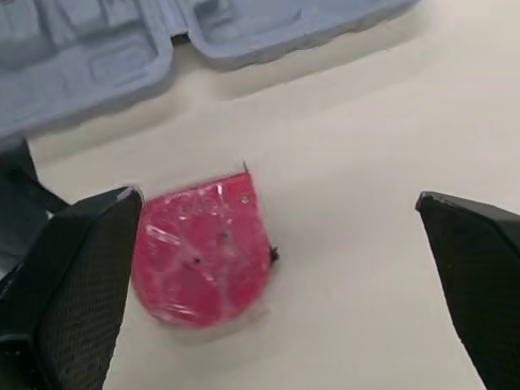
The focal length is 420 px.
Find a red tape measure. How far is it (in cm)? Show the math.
Location: (198, 255)
Edge pixels: (178, 190), (222, 322)
Size in the image = √((222 - 178)² + (322 - 190)²) = 139 px
Real size ≈ 5.5 cm
Depth = focal length · real size / size in the image = 420 · 5.5 / 139 = 16.6 cm
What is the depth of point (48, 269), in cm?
6.1
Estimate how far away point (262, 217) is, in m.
0.185
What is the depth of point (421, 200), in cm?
10.3
